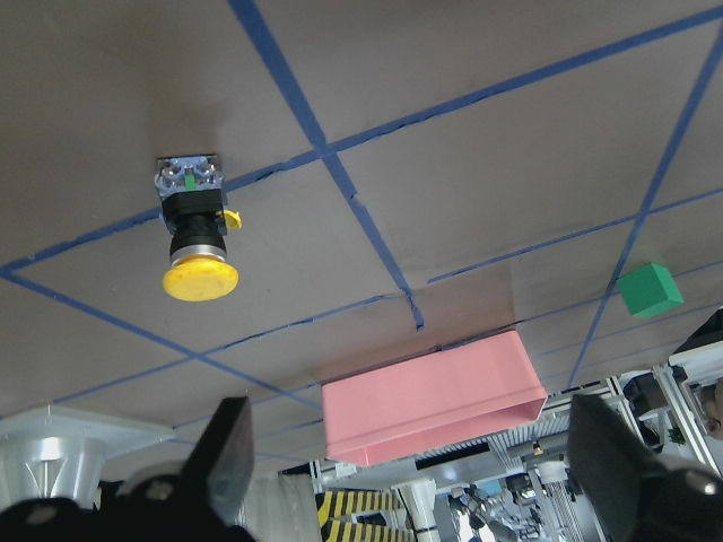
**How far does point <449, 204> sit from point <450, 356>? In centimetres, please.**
Approximately 39.3 centimetres.

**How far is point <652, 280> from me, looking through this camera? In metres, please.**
Approximately 0.623 metres.

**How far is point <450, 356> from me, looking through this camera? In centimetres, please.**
Approximately 75.5 centimetres.

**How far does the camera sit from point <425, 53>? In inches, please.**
Approximately 10.5 inches.

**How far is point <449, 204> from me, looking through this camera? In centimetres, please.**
Approximately 40.7 centimetres.

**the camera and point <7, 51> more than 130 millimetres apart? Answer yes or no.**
Yes.

